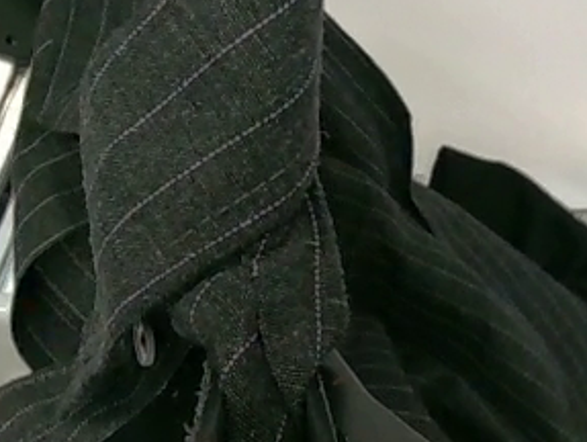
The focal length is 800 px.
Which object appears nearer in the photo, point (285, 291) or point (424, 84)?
point (285, 291)

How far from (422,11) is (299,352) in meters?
0.49

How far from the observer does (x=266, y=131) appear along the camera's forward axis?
0.374 ft

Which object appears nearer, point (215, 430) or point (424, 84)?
point (215, 430)

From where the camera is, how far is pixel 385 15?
22.01 inches

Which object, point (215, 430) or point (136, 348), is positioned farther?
point (136, 348)

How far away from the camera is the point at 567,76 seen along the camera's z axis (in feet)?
1.91

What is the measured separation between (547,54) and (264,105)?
20.17 inches

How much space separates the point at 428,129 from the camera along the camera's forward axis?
0.55 meters

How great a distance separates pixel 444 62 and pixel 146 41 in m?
0.47

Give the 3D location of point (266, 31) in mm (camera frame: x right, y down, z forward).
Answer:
(-4, -26, 113)

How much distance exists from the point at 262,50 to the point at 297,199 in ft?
0.07

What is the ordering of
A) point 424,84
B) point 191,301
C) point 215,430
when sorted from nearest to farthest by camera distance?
point 215,430
point 191,301
point 424,84

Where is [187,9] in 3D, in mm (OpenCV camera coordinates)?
(-15, -30, 114)

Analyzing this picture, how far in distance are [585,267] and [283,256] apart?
1.399 feet

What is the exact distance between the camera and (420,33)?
1.846 ft

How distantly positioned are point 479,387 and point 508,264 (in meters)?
0.08

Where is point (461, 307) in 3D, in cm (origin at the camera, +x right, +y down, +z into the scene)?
(7.8, 4.0, 37.3)

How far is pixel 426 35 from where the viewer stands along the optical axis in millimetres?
563

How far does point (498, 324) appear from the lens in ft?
1.24

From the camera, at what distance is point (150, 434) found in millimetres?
92

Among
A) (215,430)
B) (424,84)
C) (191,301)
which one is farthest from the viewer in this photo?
(424,84)

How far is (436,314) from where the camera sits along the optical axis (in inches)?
14.47
